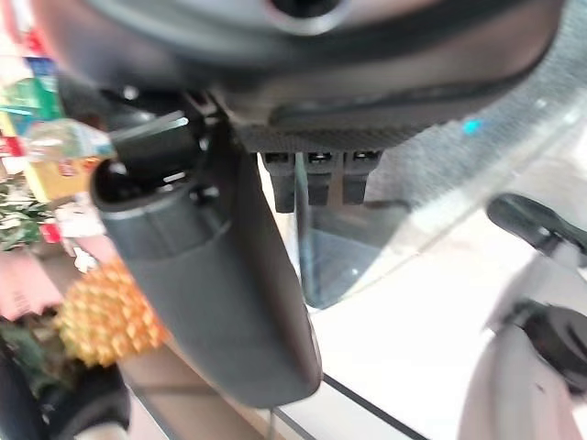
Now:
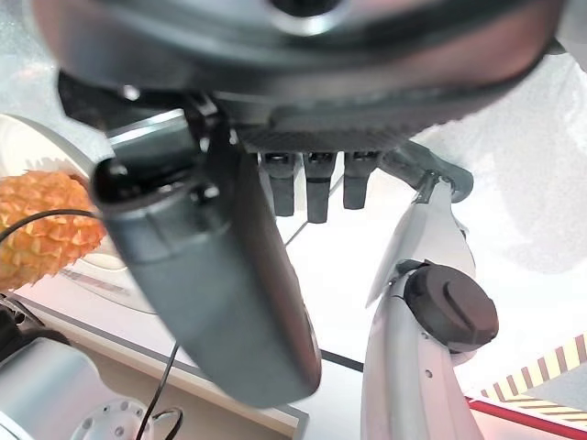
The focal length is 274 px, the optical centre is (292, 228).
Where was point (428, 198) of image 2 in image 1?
[558, 250]
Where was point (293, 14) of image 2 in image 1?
on the gripper
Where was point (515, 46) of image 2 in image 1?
on the gripper
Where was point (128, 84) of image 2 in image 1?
on the gripper
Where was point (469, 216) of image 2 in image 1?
out of view
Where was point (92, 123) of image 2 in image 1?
on the gripper
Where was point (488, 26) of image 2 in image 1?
on the gripper
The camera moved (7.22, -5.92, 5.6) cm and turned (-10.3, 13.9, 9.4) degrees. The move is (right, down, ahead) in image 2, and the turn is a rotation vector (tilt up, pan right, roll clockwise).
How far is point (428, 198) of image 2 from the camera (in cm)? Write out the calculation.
In image 1: (558, 250)
Lens distortion: small
Without the rotation = (558, 250) rotated by (10.3, -13.9, -9.4) degrees = (451, 169)
Disparity in y = 169 − 198 = -29 px
Pixels from centre = 169 − 228 = -59 px
Depth = (focal length × move down − pixels from centre × move ahead) ÷ disparity = (274 × (-5.92) − (-59) × 5.6) ÷ (-29) = (-1622.08 − (-330.4)) ÷ (-29) = -1291.68 ÷ (-29) = 44.5 cm
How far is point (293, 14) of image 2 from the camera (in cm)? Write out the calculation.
In image 1: it moves with the camera, so can't triangulate
Depth by eye ≈ 3.7 cm
